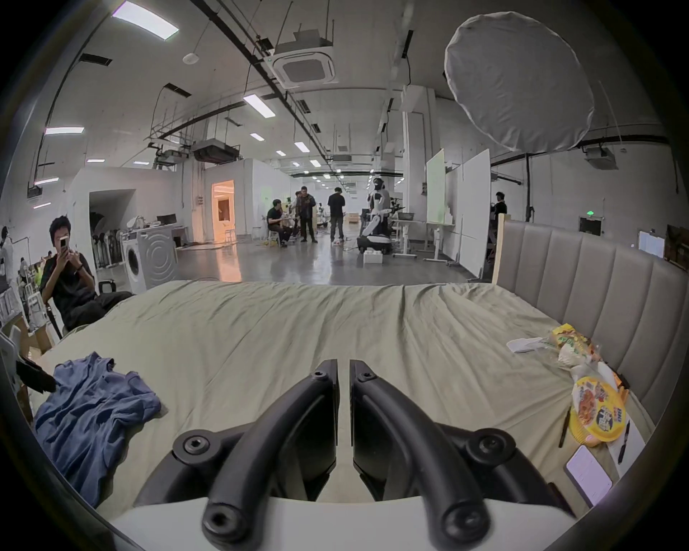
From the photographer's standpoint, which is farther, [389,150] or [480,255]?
[389,150]

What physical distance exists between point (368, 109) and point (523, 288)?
7195 millimetres

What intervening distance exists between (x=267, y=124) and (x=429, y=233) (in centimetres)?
642.2

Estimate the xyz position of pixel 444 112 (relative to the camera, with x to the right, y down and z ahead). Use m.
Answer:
(3.298, -5.429, 4.785)

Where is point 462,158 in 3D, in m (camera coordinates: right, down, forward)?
(3.903, -3.877, 5.281)

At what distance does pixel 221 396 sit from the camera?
0.999ft

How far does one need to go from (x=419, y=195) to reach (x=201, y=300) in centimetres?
577.7

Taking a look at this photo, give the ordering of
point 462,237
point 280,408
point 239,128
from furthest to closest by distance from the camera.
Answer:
point 239,128 > point 462,237 > point 280,408

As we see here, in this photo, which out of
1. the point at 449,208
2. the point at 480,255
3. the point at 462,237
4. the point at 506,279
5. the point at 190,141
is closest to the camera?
the point at 506,279

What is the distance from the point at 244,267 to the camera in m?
3.467

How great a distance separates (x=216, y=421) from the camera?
0.816ft

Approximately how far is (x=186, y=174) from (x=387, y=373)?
847.8cm

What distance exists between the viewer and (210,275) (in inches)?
120.09

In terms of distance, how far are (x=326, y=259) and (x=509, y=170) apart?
27.758ft

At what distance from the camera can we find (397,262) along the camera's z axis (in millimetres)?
3499

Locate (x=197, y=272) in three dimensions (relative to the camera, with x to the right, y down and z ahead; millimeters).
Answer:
(-2800, -59, 3228)

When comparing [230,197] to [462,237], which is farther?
[230,197]

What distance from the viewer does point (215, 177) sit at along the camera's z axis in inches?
235.68

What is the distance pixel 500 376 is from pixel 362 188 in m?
7.367

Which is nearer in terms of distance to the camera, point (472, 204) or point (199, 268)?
point (472, 204)

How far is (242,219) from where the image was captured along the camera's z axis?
6460mm

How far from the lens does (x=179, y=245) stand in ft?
18.328

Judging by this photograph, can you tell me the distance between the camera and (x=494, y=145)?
5068mm
